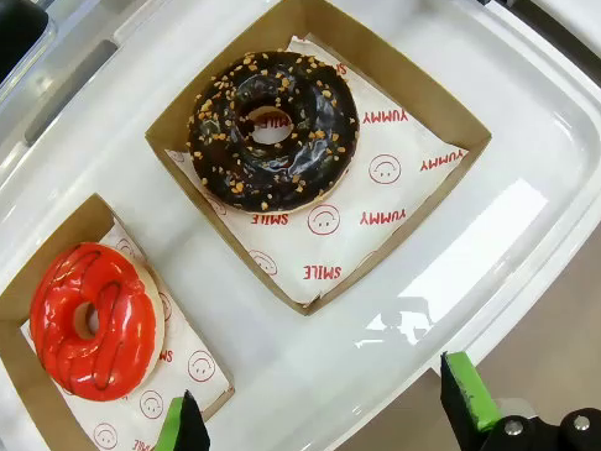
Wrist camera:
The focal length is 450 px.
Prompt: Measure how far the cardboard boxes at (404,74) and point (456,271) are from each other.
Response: ~110 millimeters

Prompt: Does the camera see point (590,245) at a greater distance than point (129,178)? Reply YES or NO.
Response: NO

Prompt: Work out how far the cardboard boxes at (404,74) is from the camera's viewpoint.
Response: ~233 millimeters

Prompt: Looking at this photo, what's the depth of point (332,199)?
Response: ~238 millimeters

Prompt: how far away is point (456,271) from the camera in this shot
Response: ~229 millimeters

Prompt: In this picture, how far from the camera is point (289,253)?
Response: ~233 millimeters

